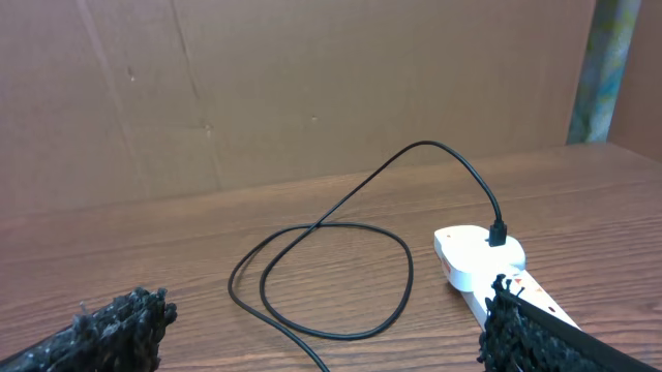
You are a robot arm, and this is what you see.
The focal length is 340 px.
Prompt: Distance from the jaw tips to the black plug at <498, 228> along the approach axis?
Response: 18.4 cm.

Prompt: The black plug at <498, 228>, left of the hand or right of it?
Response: Right.

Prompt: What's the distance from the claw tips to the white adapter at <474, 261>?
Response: 24.3 cm.

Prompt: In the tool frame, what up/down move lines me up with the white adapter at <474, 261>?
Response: Down: 11.5 cm.

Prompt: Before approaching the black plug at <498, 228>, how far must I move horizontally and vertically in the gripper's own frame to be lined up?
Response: Right: 15.0 cm, then down: 8.9 cm.

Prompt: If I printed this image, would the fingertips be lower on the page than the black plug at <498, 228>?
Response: Yes.

